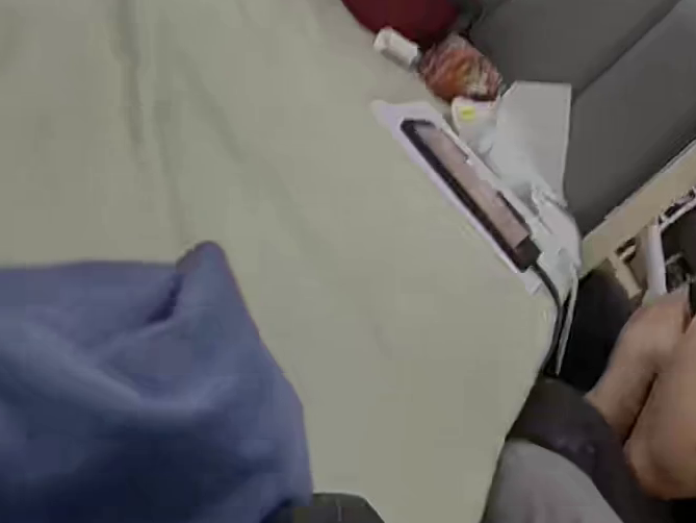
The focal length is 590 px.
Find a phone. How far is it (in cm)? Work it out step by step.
Position in the image: (433, 142)
Edges: (414, 118), (536, 262)
Apparent size = √((536 - 414)² + (262 - 118)²) = 189 px
Real size ≈ 16.6 cm
Depth = focal length · real size / apparent size = 590 · 16.6 / 189 = 51.8 cm
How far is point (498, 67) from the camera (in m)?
0.76
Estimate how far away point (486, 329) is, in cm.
35.6
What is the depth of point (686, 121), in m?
0.67
